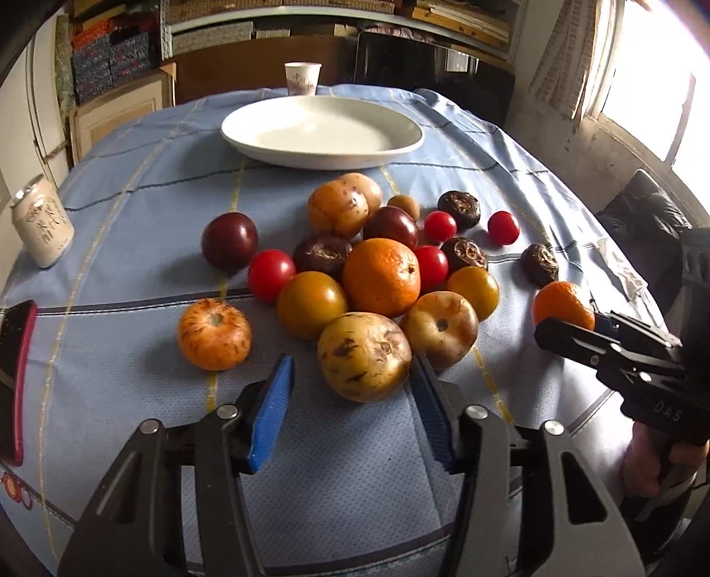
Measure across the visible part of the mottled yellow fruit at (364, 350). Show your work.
Physical size ≈ 4.1 cm
Opposite edges: (364, 312), (364, 402)
Apparent size = 402 - 312 = 90 px
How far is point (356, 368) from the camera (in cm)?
10.8
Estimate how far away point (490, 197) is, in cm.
29.0
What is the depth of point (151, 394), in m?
0.117
